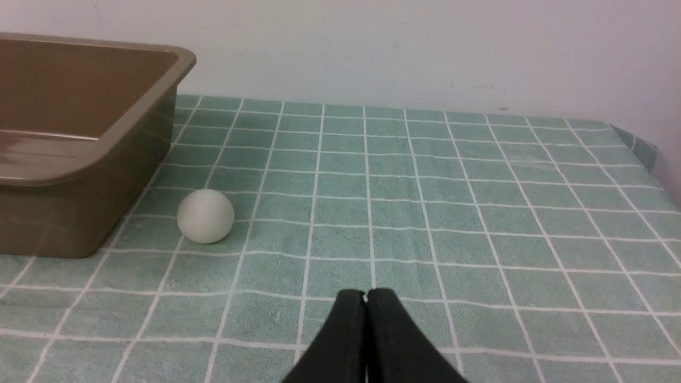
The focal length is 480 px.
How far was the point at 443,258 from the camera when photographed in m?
0.366

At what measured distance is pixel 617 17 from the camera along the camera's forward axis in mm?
532

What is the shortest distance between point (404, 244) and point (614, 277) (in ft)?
0.520

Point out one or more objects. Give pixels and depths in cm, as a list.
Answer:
- bin (85,159): 28.5 cm

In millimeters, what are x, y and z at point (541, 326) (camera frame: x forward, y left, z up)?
(318, -125, -83)

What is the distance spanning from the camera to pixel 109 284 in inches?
12.81

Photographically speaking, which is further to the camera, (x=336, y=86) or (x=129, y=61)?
(x=336, y=86)

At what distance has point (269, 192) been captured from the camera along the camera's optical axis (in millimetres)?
423

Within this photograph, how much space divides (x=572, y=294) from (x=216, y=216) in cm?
26.0

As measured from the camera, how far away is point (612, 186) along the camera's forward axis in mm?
474

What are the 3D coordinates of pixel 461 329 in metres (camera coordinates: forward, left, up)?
(0.310, -0.071, -0.083)

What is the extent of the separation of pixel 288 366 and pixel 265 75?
0.385 metres

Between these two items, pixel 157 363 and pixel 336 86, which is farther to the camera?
pixel 336 86

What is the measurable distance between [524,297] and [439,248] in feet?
0.234

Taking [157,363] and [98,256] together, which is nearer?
[157,363]

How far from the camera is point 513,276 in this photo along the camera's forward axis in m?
0.356

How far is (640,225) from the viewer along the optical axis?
1.388 feet

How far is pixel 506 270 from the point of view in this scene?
0.360m
